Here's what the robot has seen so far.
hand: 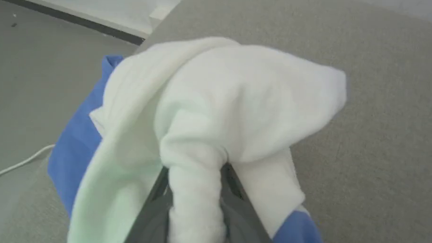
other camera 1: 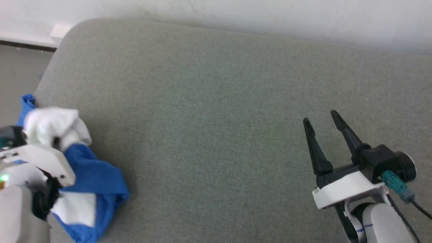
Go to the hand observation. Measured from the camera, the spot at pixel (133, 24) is 83 cm away.
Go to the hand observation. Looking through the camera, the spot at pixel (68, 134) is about 19 cm away.
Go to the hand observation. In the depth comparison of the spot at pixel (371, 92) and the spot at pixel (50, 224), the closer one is the spot at pixel (50, 224).
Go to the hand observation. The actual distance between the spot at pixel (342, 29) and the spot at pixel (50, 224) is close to 33 cm.
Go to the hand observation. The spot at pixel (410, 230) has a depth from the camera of 15 cm.
